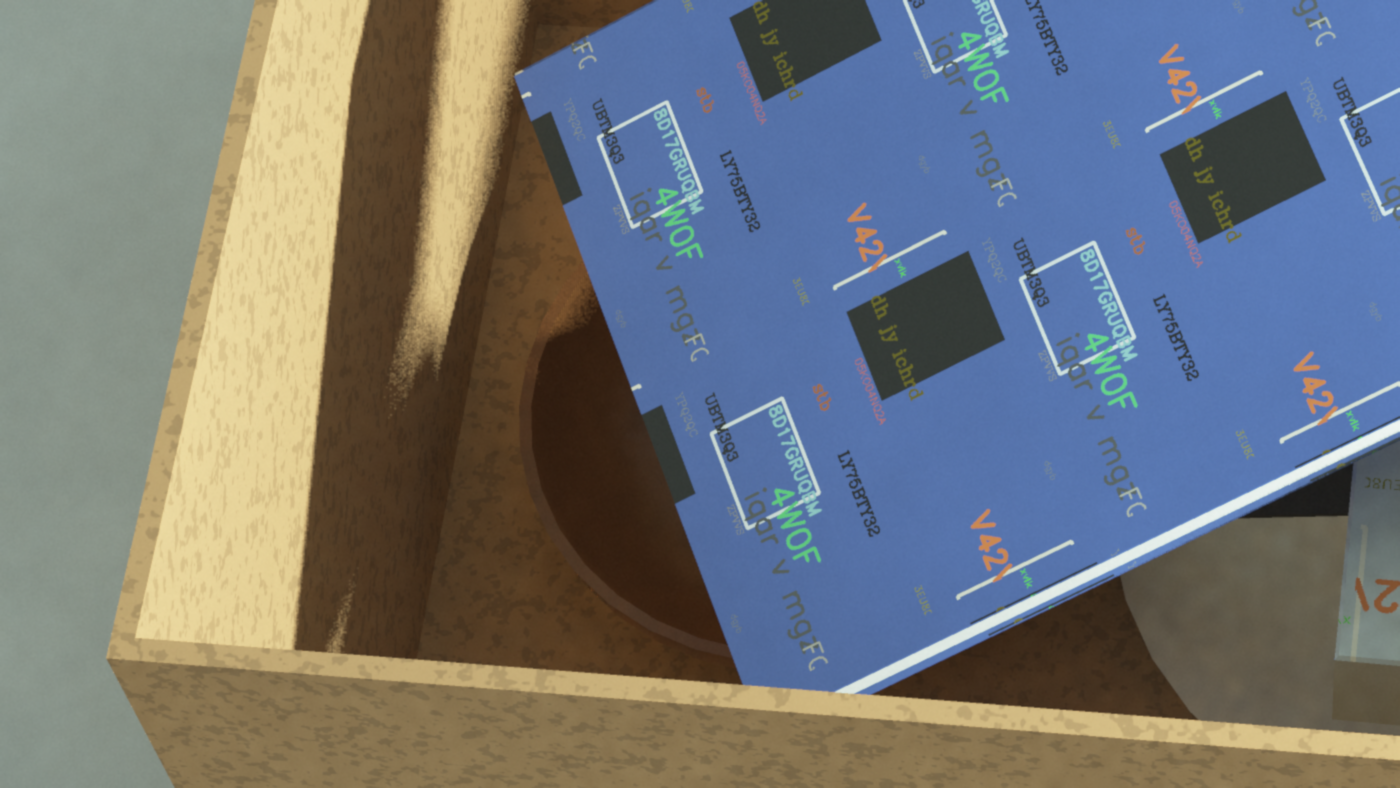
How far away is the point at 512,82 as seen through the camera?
1.24 m

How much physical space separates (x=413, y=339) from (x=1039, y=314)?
0.697 feet

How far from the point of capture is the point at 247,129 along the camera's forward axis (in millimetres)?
998

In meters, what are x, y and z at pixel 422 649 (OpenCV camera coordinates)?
(-0.069, 0.063, 1.178)

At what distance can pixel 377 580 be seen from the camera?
113.3 centimetres

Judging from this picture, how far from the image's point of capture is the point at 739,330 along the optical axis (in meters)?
1.02

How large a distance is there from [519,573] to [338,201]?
5.77 inches

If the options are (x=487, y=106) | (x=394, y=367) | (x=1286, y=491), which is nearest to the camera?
(x=1286, y=491)

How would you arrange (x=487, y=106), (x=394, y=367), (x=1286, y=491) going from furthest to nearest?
1. (x=487, y=106)
2. (x=394, y=367)
3. (x=1286, y=491)

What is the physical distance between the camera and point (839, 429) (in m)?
1.00

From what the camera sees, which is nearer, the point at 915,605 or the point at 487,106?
the point at 915,605

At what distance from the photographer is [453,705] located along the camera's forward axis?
0.94m

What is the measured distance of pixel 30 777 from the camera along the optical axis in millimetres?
1181

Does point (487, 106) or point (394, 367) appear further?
point (487, 106)

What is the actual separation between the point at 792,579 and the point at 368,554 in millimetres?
158

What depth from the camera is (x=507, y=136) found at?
4.062 feet

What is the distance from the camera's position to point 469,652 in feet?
3.86

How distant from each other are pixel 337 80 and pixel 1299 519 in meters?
0.27

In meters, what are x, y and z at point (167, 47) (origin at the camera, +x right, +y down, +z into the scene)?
(-0.144, -0.094, 1.284)

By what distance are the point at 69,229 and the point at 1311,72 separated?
40.4 centimetres

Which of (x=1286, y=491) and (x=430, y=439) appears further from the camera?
(x=430, y=439)

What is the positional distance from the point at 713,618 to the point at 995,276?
0.620 ft

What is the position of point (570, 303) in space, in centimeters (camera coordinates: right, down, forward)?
(-3.2, -2.2, 117.3)
